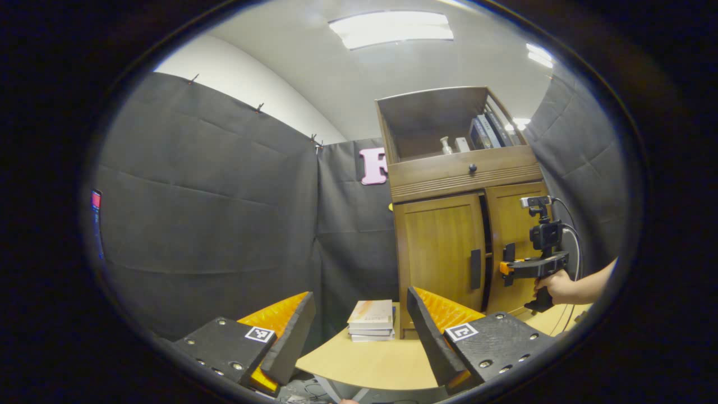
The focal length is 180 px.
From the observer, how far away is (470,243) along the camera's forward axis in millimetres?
403

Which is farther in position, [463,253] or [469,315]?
[463,253]

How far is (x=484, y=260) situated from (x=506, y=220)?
132 millimetres

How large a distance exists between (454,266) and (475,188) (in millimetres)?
265

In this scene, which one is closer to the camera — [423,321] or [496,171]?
[423,321]

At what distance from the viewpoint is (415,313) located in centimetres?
10.4

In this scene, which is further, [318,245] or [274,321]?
[318,245]

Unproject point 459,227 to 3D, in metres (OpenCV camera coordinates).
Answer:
(0.279, 0.066, 0.432)

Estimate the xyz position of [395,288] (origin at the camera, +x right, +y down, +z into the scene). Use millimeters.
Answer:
(222, 553, 944)

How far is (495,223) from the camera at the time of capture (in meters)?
0.365

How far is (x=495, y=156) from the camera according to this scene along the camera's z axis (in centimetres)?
43.6

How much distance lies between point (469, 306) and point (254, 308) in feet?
2.813

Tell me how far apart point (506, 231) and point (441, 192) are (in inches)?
9.50

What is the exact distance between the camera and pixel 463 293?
15.23 inches

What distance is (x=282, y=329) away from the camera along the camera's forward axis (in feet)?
0.244

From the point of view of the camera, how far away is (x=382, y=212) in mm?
1021

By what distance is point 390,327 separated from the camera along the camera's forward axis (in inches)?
18.18

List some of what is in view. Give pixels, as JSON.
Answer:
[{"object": "tabletop", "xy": [382, 359]}, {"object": "shoe cabinet", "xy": [457, 224]}]
